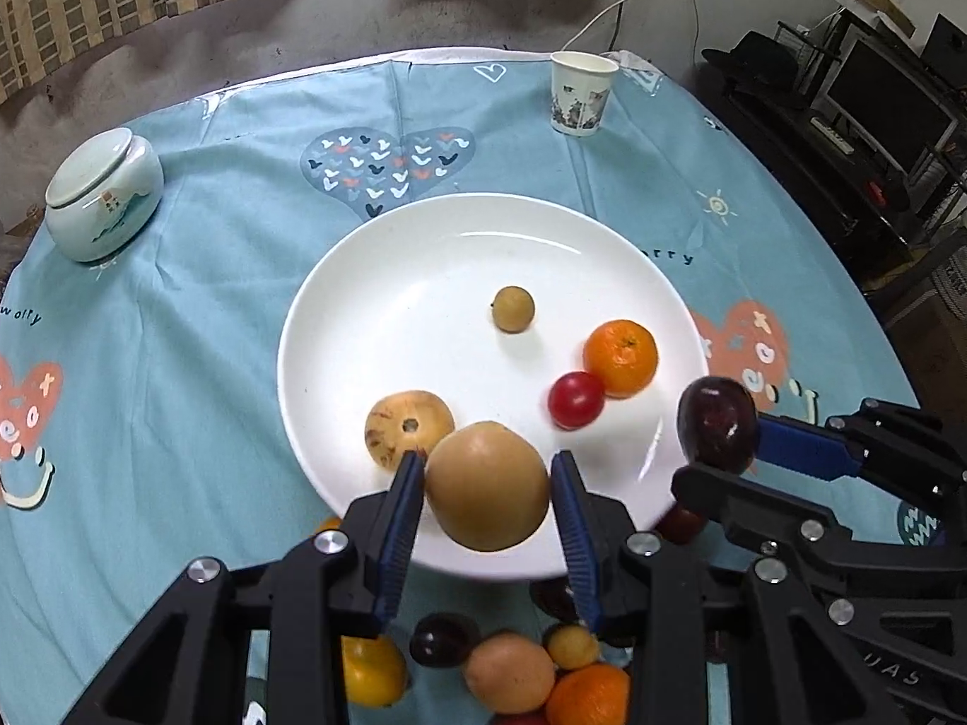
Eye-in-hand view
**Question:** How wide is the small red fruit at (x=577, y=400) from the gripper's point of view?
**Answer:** 33 mm

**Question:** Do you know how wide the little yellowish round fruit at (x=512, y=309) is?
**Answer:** 28 mm

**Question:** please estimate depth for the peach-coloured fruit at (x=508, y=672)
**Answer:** 161 mm

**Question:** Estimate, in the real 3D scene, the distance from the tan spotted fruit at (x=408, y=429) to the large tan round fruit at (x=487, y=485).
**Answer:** 103 mm

